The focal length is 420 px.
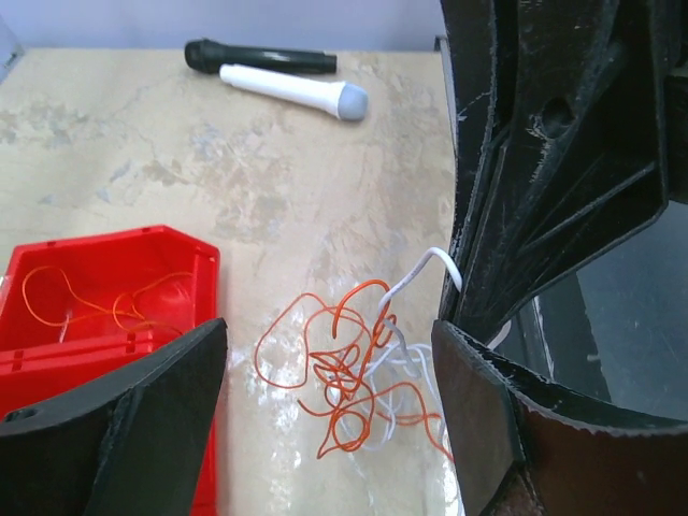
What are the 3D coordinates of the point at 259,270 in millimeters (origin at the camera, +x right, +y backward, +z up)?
(-101, -465, -10)

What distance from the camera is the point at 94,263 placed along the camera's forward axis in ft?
1.365

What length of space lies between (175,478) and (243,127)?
1.832 ft

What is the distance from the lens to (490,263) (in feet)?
0.419

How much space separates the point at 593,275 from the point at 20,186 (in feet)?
2.315

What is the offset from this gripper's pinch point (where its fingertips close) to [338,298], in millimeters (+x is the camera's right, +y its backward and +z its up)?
(-5, -296, -15)

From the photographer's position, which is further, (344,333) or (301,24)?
(301,24)

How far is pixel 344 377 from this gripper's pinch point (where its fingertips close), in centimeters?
26.4

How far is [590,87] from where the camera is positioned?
0.308 ft

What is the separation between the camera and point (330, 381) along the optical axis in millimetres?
397

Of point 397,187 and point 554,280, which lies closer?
point 554,280

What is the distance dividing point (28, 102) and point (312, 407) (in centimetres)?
64.2

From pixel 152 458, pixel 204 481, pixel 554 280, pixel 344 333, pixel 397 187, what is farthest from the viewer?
pixel 397 187

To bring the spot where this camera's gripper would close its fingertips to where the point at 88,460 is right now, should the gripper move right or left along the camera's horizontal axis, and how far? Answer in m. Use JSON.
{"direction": "left", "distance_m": 0.035}

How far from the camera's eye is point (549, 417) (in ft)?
0.222

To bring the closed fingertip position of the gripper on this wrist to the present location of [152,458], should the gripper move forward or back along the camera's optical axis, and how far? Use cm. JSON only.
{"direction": "back", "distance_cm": 5.7}

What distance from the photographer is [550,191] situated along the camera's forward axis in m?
0.124

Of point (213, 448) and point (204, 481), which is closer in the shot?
point (204, 481)

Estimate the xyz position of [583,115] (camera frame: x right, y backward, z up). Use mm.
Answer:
(55, -98, 35)

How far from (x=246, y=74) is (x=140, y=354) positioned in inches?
17.72

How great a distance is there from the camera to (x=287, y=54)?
25.14 inches

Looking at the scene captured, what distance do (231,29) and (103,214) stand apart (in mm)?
394

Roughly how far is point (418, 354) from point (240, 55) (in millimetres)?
518

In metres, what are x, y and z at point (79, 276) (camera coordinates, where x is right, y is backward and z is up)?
(-0.282, -0.430, -0.016)

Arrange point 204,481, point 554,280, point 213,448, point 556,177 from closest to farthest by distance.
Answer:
1. point 556,177
2. point 554,280
3. point 204,481
4. point 213,448

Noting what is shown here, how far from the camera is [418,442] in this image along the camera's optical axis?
368mm

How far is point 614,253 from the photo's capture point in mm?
461
